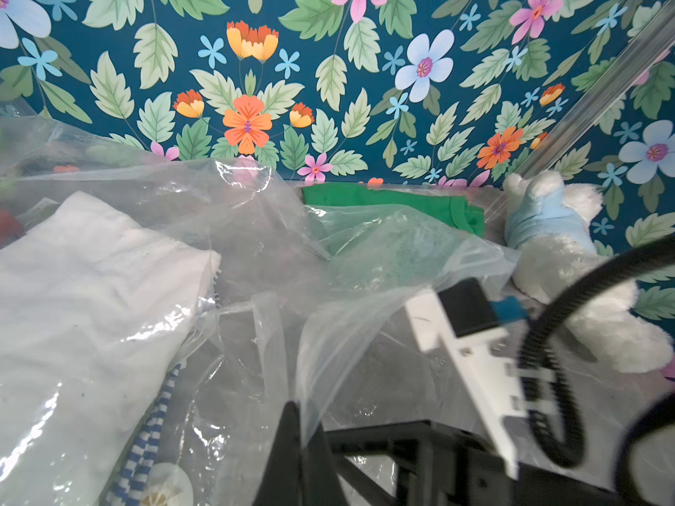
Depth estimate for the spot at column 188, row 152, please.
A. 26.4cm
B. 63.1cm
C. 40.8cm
C
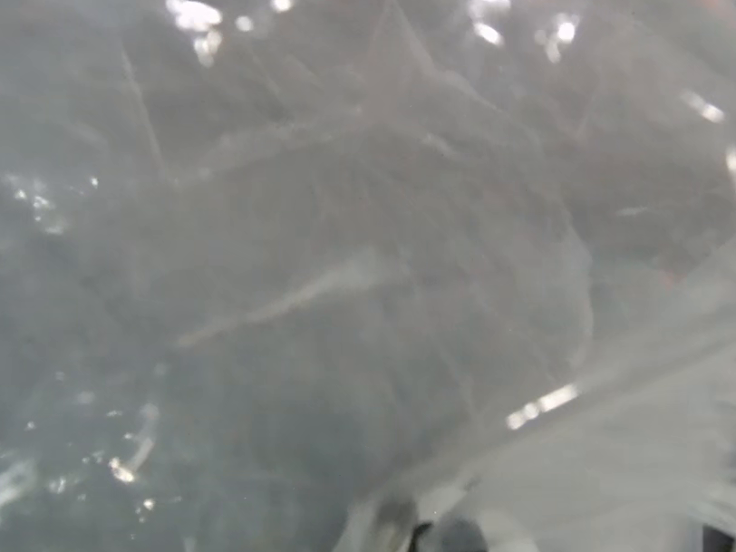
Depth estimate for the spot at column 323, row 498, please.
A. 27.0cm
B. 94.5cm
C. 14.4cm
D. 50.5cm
C
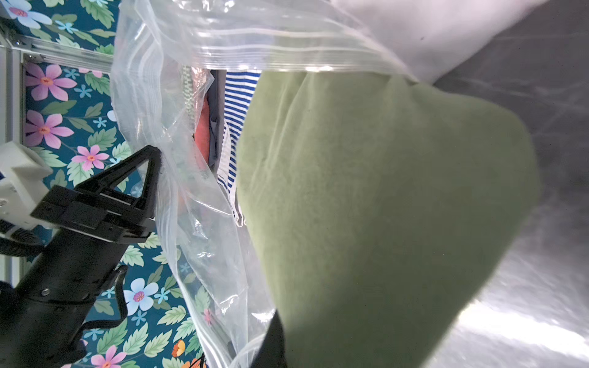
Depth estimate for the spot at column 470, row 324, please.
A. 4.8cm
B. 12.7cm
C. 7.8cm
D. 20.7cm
B
